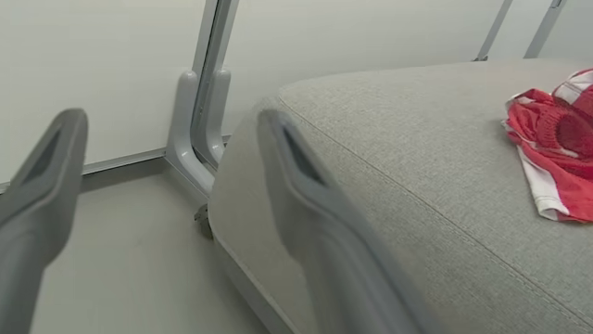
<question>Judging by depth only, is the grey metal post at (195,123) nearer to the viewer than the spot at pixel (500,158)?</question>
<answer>no</answer>
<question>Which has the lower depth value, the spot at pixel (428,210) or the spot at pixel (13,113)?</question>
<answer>spot at pixel (428,210)</answer>
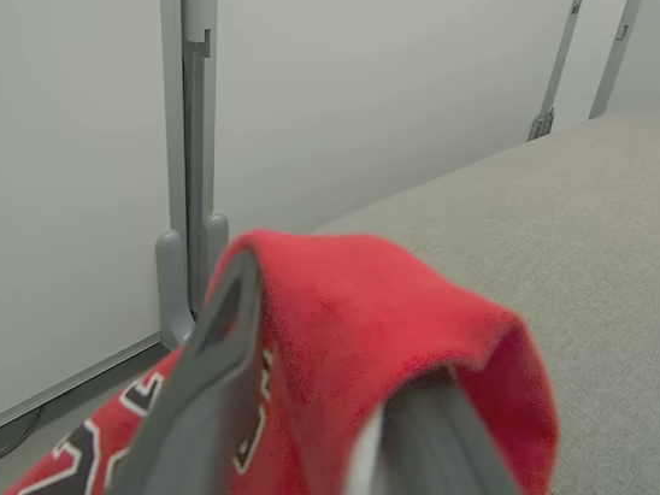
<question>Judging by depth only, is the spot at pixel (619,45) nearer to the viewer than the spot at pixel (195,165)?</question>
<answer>no</answer>
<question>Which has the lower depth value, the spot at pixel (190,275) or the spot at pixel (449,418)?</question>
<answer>spot at pixel (449,418)</answer>
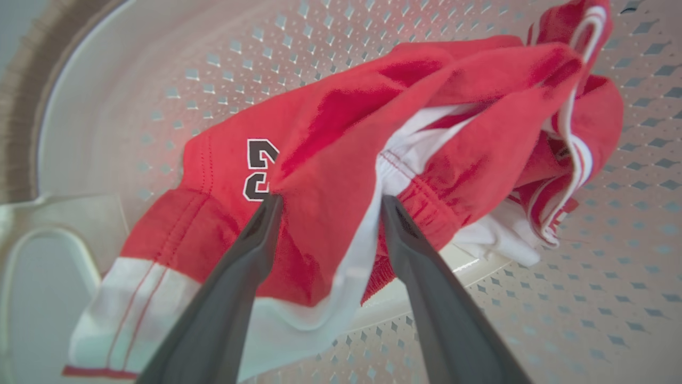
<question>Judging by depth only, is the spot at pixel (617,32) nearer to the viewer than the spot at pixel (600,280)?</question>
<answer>yes</answer>
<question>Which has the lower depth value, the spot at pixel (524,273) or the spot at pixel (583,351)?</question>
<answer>spot at pixel (583,351)</answer>
